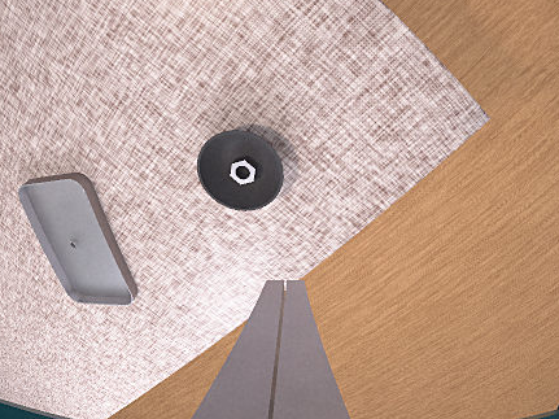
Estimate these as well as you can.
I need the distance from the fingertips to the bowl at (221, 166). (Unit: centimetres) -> 33.0 centimeters.
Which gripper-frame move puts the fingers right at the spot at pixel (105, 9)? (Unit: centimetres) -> 21.2 centimeters left, 13.0 centimeters up and 30.1 centimeters forward.
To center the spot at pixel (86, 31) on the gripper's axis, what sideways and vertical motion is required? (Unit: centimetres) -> 24.1 centimeters left and 10.9 centimeters up to line up with the spot at pixel (86, 31).
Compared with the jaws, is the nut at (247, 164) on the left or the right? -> Left!
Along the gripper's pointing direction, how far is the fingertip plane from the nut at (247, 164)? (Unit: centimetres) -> About 29.7 centimeters along the axis.
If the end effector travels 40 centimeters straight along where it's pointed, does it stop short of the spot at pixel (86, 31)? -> no
